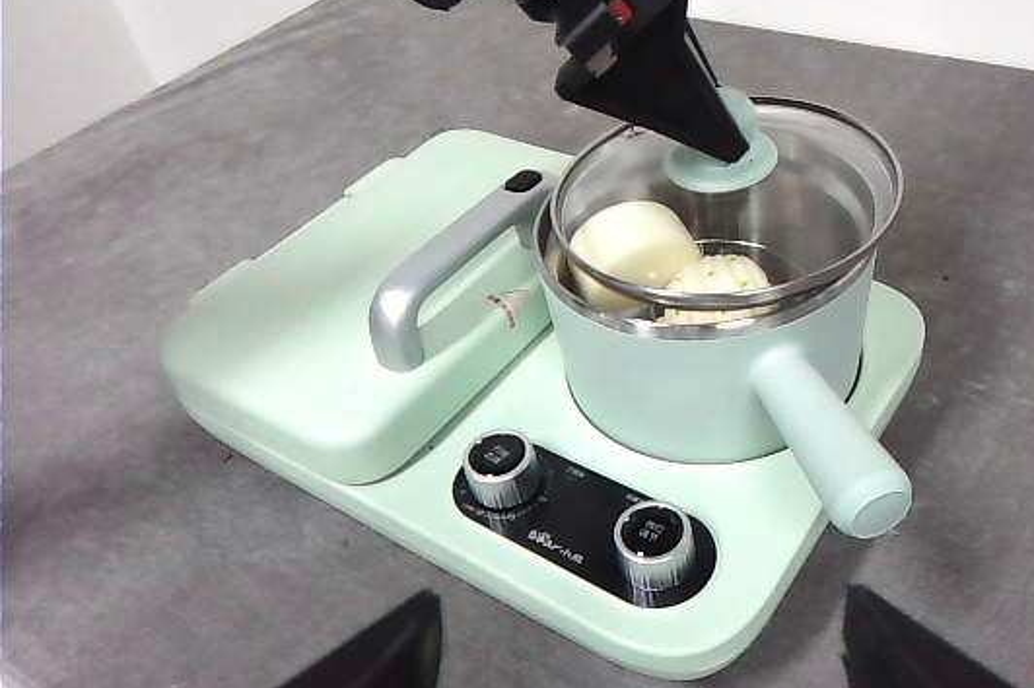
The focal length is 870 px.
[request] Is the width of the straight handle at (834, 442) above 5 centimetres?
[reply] Nope
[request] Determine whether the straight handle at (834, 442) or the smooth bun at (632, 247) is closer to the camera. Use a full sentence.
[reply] Comparing how far the straight handle at (834, 442) and the smooth bun at (632, 247) are from the camera, the nearer is the straight handle.
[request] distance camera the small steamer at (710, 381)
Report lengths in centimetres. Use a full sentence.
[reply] In camera coordinates, the small steamer at (710, 381) has a depth of 36.8 centimetres.
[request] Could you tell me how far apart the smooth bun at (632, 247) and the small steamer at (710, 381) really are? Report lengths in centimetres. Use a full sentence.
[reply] A string stretched from the smooth bun at (632, 247) to the small steamer at (710, 381) would measure 8.6 centimetres.
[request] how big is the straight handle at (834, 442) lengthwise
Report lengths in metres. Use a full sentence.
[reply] The length of the straight handle at (834, 442) is about 0.088 metres.
